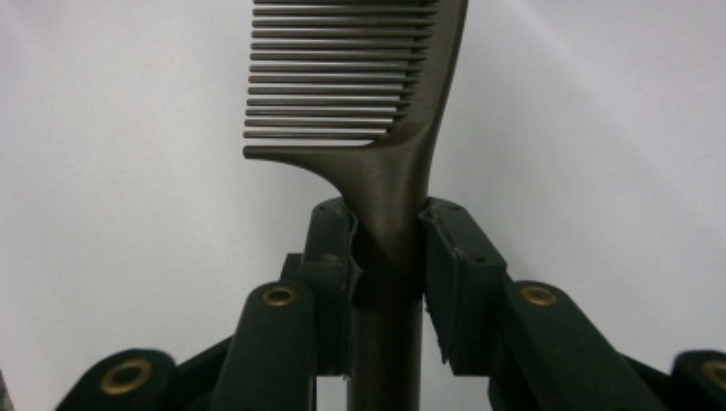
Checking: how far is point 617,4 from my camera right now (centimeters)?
18.2
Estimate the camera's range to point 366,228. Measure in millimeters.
87
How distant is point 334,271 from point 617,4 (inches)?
7.5
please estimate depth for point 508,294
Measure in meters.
0.067
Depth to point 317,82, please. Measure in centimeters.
8.7
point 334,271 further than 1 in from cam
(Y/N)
Y
